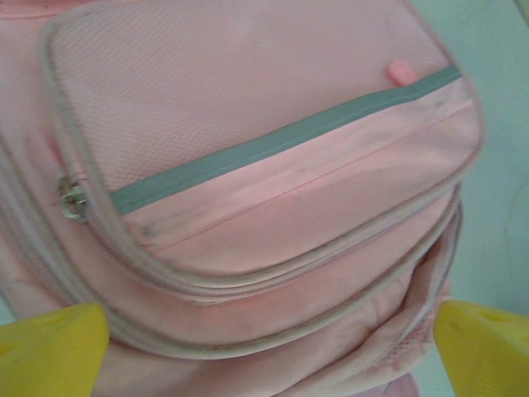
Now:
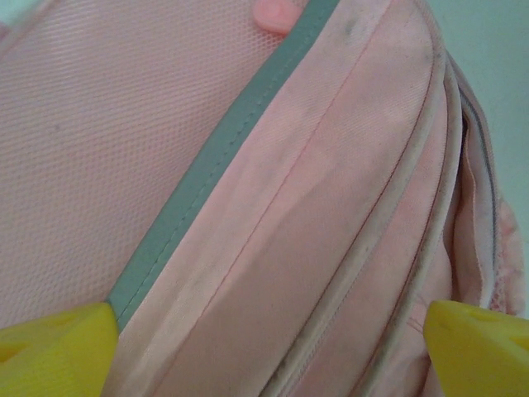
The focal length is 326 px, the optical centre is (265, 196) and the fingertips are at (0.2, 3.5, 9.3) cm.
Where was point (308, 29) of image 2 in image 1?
[418, 90]
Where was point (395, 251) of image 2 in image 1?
[394, 245]
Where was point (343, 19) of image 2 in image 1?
[438, 98]
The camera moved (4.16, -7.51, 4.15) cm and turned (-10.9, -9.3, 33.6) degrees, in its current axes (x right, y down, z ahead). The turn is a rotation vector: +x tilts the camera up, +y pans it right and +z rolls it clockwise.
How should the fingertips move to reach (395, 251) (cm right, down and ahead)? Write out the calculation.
In image 1: (394, 245)
Lens distortion: small
With the camera's turn undone = (394, 245) rotated by (10.9, 9.3, -33.6) degrees = (447, 84)
Parallax in y = 84 − 251 = -167 px
Pixels from centre = 84 − 196 = -112 px
Depth = (focal length × move down − pixels from centre × move ahead) / parallax = (326 × (-7.51) − (-112) × 4.15) / (-167) = (-2448.26 − (-464.8)) / (-167) = -1983.46 / (-167) = 11.9 cm
Right of the camera = (x − centre x) × depth / focal length = (395 − 265) × 11.9 / 326 = 4.7 cm
Down from the camera = (y − centre y) × depth / focal length = (251 − 196) × 11.9 / 326 = 2.0 cm
Offset = (right, down, depth) − fingertips = (4.7, 2.0, 11.9) − (0.2, 3.5, 9.3) = (4.5, -1.5, 2.6) cm
Between the fingers? no
